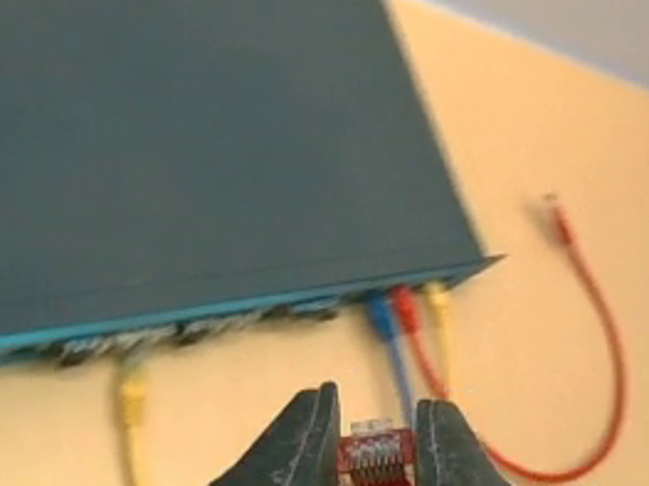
### Tell me the distance from the camera to the red plug at (x=378, y=457).
1. 0.037 meters
2. 0.299 meters
3. 0.075 meters
4. 0.149 meters
4. 0.149 meters

### For this image, determine the depth of the loose yellow plug at (x=134, y=405).
1. 0.506 meters
2. 0.732 meters
1. 0.506 meters

### Along the optical axis, what's the offset from pixel (x=400, y=469) to pixel (x=603, y=474)?
1. 2.125 meters
2. 0.530 meters
3. 1.062 meters
4. 0.265 meters
2. 0.530 meters

### Find which of pixel (x=117, y=233) and pixel (x=588, y=275) lies farther from the camera.
1. pixel (x=117, y=233)
2. pixel (x=588, y=275)
2. pixel (x=588, y=275)

### what depth is pixel (x=280, y=48) at
1. 2.370 meters
2. 1.213 meters
3. 0.620 meters
3. 0.620 meters

### Depth to pixel (x=326, y=292), please.
1. 0.931 meters
2. 0.340 meters
3. 0.563 meters
4. 0.206 meters
3. 0.563 meters

### Any idea how far the red plug at (x=378, y=457) is from pixel (x=280, y=48)?
1. 0.799 meters
2. 0.497 meters
2. 0.497 meters

